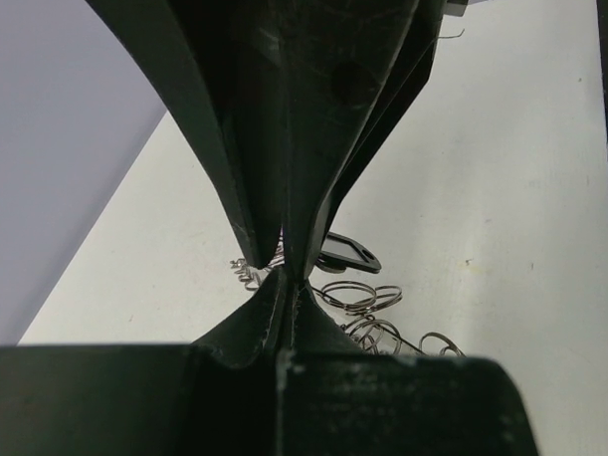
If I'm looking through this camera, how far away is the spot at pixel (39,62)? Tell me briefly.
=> About 59.3 cm from the camera.
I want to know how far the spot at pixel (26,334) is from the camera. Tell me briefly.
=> The camera is 56.6 cm from the spot at pixel (26,334).
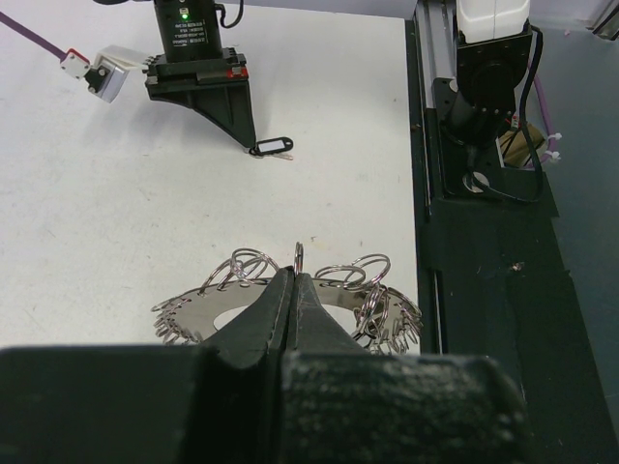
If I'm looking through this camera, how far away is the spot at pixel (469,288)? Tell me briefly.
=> About 37.1 cm from the camera.
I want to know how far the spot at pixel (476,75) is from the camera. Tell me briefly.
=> The camera is 35.6 cm from the spot at pixel (476,75).
